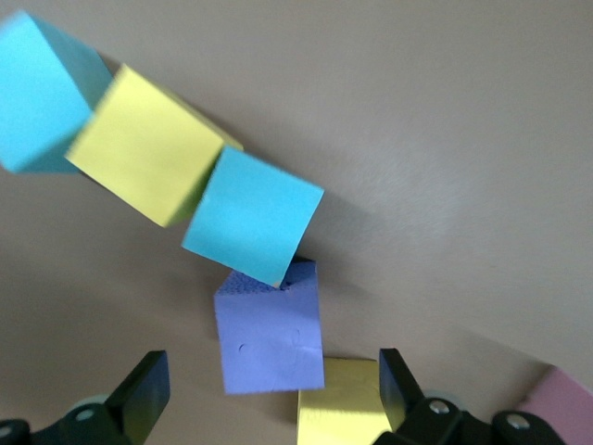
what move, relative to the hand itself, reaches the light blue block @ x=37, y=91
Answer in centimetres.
12.6 centimeters to the left, 12.6 centimeters up and 3.8 centimeters forward, gripper frame.
